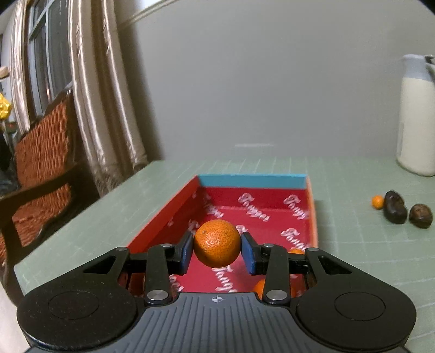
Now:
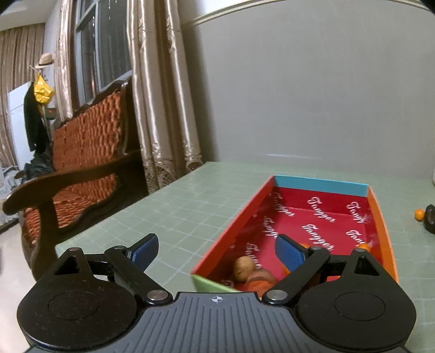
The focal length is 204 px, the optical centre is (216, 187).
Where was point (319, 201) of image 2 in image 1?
[250, 198]
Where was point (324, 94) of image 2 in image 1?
[265, 78]
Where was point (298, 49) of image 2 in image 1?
[234, 34]
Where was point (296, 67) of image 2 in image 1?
[233, 53]
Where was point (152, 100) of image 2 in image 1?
[92, 106]
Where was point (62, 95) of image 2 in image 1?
[19, 107]
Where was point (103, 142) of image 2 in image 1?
[55, 153]
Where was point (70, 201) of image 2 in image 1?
[34, 216]
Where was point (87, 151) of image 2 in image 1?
[43, 164]
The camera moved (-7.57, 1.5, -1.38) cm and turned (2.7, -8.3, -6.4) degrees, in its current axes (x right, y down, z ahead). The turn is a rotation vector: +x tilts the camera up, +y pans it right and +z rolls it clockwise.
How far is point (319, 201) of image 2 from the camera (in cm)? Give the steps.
In image 1: (250, 198)
Lens distortion: too large to triangulate
Depth by eye ≈ 30.2 cm
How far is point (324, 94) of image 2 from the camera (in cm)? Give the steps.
In image 1: (265, 78)
Lens distortion: too large to triangulate
Depth by eye ≈ 45.5 cm
